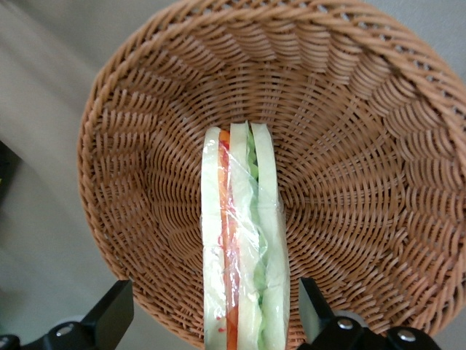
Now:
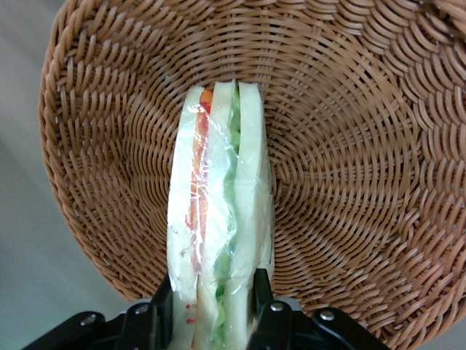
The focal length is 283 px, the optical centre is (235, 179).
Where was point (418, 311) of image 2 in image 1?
[409, 319]
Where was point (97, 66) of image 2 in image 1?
[127, 112]
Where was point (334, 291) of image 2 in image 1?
[337, 302]
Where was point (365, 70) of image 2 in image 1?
[353, 112]
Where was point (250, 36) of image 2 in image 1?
[256, 85]
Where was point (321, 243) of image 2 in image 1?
[323, 259]
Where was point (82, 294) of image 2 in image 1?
hidden
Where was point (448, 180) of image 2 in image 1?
[429, 204]
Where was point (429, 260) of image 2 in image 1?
[417, 273]
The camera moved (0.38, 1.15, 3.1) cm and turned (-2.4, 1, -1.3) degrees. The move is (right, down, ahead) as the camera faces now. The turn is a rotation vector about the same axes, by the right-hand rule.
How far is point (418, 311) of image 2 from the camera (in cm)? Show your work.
Same point in image 1: (409, 319)
Lens distortion: small
Corrected for the turn = (409, 319) rotated by (2.4, -1, 1.3) degrees = (396, 307)
Disparity in x = 396 − 418 = -22 px
Pixels from centre = 396 − 235 = 161 px
Depth = (focal length × move right − pixels from centre × move ahead) / disparity = (283 × 0.38 − 161 × 3.1) / (-22) = (107.54 − 499.1) / (-22) = -391.56 / (-22) = 17.8 cm
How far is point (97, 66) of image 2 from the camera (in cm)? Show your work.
Same point in image 1: (127, 112)
Lens distortion: small
Corrected for the turn = (127, 112) rotated by (2.4, -1, 1.3) degrees = (122, 96)
Disparity in y = 96 − 66 = 30 px
Pixels from centre = 96 − 179 = -83 px
Depth = (focal length × move down − pixels from centre × move ahead) / disparity = (283 × 1.15 − (-83) × 3.1) / 30 = (325.45 − (-257.3)) / 30 = 582.75 / 30 = 19.4 cm
